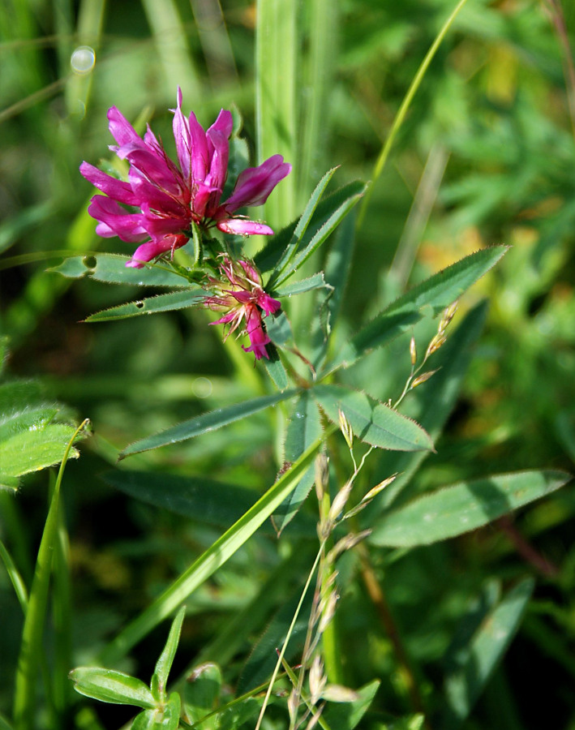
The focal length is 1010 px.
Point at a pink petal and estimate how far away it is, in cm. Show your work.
Position in the image: (257, 183)
Edges: (225, 209), (287, 162)
Span in pixels = √((287 − 225)² + (209 − 162)²) = 78 px
Actual span ≈ 1.4 cm
Distance from the camera = focal length × actual span / span in pixels = 1010 × 1.4 / 78 = 18.1 cm
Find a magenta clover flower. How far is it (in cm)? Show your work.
Position in the image: (177, 186)
Edges: (91, 200), (290, 169)
Span in pixels = √((290 − 91)² + (200 − 169)²) = 201 px
Actual span ≈ 3.5 cm
Distance from the camera = focal length × actual span / span in pixels = 1010 × 3.5 / 201 = 17.6 cm
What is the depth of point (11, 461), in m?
0.19
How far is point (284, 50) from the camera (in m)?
0.24
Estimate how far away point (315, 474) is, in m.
0.19
